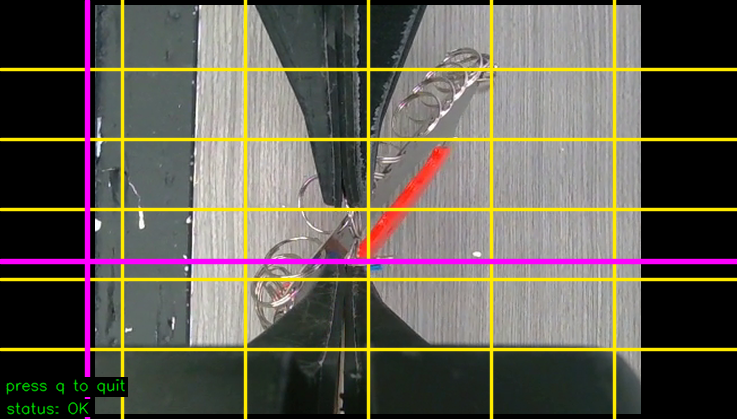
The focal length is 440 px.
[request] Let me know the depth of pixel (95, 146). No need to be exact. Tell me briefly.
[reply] Roughly 268mm from the viewpoint.
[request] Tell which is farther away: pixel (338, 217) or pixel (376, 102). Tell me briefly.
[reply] My answer is pixel (338, 217).
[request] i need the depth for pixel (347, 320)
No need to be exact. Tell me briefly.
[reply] That's 94mm.
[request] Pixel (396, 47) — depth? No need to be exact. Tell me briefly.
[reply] Maybe 103mm.
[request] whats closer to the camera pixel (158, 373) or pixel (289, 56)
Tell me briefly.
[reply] Should be pixel (158, 373).
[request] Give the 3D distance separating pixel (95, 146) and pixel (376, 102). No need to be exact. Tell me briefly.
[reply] Roughly 231mm.
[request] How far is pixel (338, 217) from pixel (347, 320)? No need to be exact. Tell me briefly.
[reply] I get 196mm.
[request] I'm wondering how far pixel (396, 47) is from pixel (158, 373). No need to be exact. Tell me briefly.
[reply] 90mm
